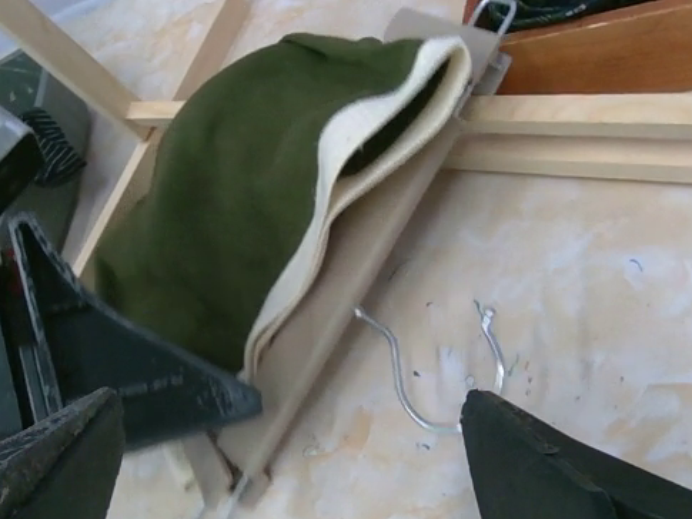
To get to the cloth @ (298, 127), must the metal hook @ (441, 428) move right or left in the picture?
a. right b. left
b. left
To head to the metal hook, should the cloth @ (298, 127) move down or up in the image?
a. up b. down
b. down
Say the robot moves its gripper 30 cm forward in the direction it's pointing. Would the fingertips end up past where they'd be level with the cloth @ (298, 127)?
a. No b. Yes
b. Yes
